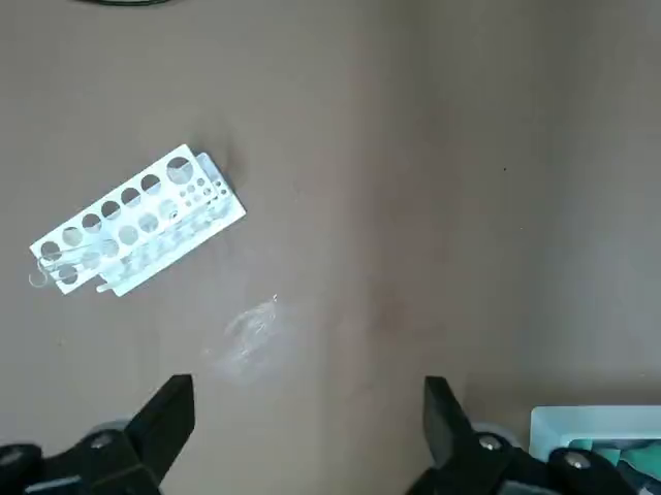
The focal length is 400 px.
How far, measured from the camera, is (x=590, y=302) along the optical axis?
59.6cm

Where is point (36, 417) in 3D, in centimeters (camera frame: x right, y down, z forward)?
(-44.5, 24.7, 59.7)

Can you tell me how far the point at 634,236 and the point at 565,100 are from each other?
0.225 m

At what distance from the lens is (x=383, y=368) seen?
23.66 inches

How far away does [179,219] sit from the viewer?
46.6 centimetres

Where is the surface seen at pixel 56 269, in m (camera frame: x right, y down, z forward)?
(-0.323, 0.019, 0.465)

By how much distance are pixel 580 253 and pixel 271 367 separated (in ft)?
1.600

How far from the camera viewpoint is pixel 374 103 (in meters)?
0.548

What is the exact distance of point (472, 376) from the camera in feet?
1.990

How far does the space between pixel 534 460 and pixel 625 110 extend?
2.094 feet

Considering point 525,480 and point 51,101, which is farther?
point 51,101

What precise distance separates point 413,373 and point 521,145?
1.200 ft

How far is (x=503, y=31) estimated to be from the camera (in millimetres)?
540

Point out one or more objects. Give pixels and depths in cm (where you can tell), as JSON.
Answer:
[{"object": "faint clear test tube", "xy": [46, 271]}, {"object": "white rack", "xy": [135, 223], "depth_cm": 46.3}]

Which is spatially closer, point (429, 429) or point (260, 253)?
point (429, 429)

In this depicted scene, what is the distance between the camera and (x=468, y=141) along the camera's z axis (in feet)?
1.834

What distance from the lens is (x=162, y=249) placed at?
556mm
